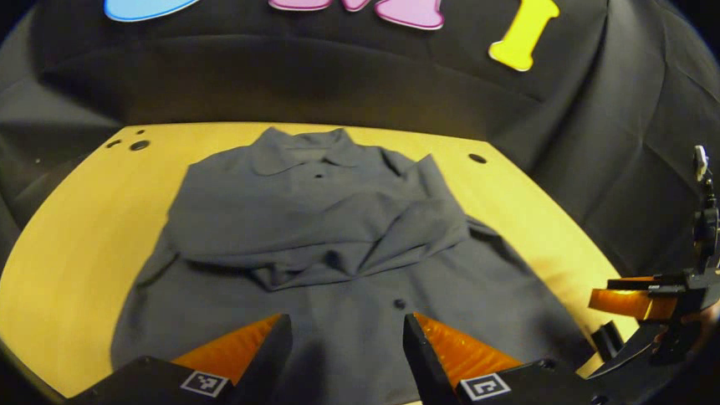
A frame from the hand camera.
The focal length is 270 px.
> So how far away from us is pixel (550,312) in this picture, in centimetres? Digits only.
25.0
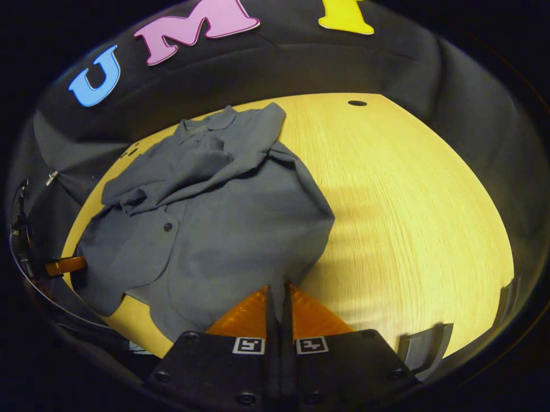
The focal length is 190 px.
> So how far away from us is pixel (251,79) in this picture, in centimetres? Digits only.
43.9
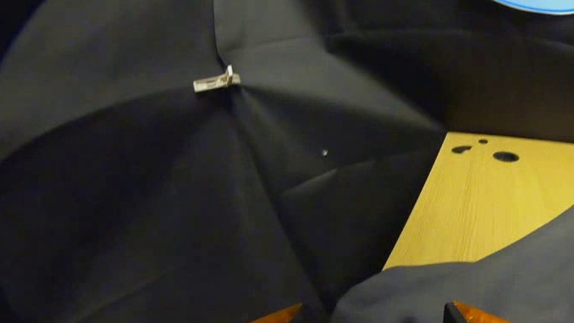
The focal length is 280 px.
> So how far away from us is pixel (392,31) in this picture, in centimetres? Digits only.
47.0
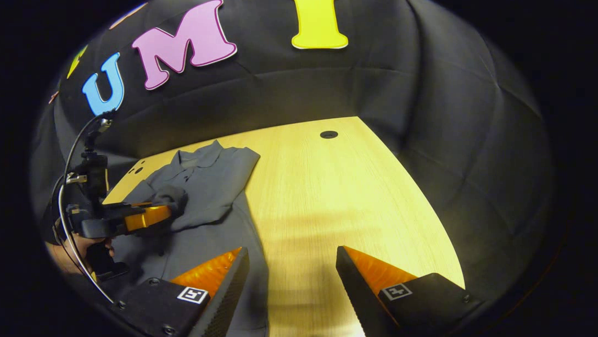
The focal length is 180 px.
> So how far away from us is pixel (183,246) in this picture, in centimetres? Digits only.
21.7
